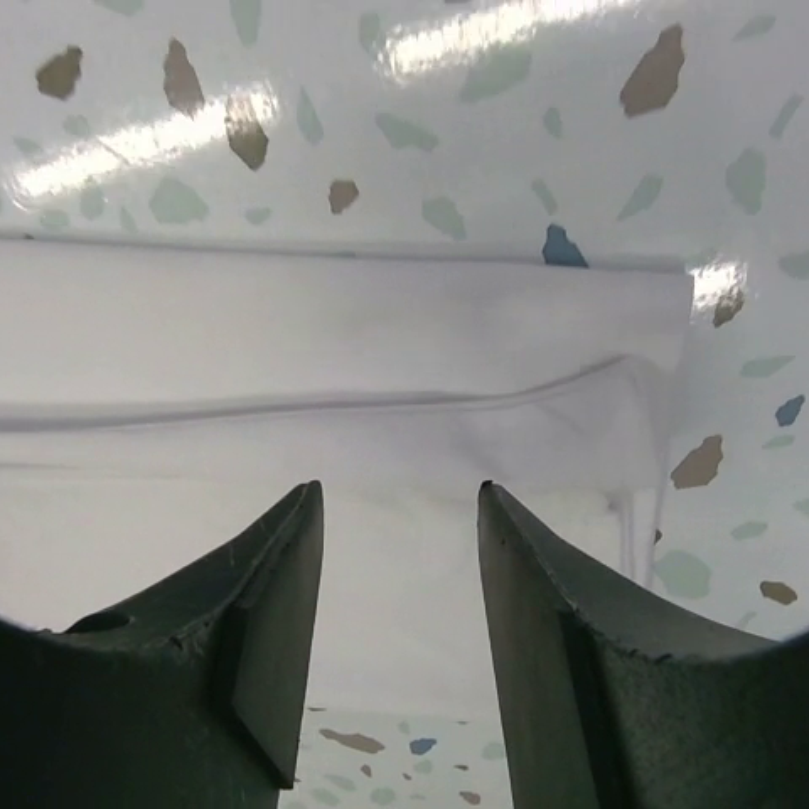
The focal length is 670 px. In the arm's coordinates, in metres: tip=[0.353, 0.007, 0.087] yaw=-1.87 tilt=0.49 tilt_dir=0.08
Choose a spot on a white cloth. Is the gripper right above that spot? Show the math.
White cloth: pixel (78, 413)
Where the gripper would land: (446, 370)
Gap right in the picture ≈ -0.144 m
Gap up in the picture ≈ -0.029 m
Picture right, in the arm's axes = (cos(yaw), sin(yaw)) = (cos(-1.87), sin(-1.87)) = (-0.295, -0.956)
Picture up, in the arm's axes = (-sin(yaw), cos(yaw)) = (0.956, -0.295)
Move = gap right × picture right + gap up × picture up = -0.144 × (-0.295, -0.956) + (-0.029) × (0.956, -0.295) = (0.015, 0.146) m
Target = tip + move = (0.353, 0.007) + (0.015, 0.146) = (0.368, 0.153) m
Distance to move = √(0.015² + 0.146²) = 0.147 m
Lined up (within 0.02 m)? 0.147 ≥ 0.02, so no
